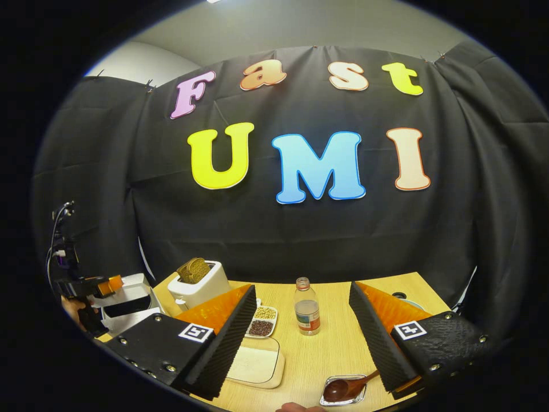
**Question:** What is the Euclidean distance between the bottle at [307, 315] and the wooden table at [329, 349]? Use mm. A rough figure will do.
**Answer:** 149

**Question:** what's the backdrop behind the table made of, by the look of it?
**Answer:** Dark fabric

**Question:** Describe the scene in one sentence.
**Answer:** A gripper with black and orange jaws is over a light wood-look table with assorted items on it, in front of a black curtain with big colorful letters.

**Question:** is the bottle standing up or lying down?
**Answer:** It's standing upright.

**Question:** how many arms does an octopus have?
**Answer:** Eight

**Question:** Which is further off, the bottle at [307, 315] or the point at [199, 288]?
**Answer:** point at [199, 288]

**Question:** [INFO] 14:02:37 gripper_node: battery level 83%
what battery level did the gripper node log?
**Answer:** It logged a battery level of 83%.

